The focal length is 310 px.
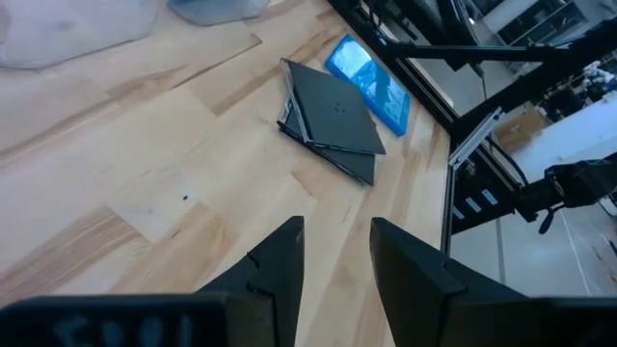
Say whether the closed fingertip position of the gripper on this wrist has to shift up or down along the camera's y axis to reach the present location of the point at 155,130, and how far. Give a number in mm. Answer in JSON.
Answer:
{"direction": "up", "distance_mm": 56}

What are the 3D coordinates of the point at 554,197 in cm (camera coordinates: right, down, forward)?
(50.3, 4.3, 63.8)

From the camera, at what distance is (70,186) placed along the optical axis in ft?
0.633

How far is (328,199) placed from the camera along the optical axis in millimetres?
333

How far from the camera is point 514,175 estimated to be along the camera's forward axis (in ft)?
2.319

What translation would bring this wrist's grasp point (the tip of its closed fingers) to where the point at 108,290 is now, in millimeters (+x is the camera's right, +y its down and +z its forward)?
(-128, 47, 70)

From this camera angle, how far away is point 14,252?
0.536 feet

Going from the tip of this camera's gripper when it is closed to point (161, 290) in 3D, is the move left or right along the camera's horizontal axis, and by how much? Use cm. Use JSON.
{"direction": "left", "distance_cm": 10.5}

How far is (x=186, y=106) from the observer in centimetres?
27.7

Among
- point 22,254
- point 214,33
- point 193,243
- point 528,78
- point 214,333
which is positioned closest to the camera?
point 214,333

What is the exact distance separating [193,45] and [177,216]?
189mm

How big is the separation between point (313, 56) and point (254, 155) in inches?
9.19

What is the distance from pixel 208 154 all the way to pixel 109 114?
78 mm

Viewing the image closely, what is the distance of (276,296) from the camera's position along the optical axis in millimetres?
60

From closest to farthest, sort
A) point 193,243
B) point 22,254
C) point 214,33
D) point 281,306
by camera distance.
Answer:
point 281,306 → point 22,254 → point 193,243 → point 214,33

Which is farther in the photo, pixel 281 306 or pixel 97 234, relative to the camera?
pixel 97 234

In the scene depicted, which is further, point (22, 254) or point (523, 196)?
point (523, 196)

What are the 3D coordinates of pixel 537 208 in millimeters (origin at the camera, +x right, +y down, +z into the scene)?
(487, 70, 665)

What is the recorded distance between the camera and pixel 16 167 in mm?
181

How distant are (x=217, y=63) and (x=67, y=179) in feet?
0.621

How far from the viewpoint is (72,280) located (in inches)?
6.78

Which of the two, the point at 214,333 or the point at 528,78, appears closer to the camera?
the point at 214,333

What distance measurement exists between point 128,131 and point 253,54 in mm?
192

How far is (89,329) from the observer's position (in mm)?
36

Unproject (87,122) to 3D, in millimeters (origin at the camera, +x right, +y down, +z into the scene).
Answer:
(-158, -38, 218)

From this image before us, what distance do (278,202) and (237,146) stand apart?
0.065 metres

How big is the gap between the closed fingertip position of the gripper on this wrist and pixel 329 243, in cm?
20.1
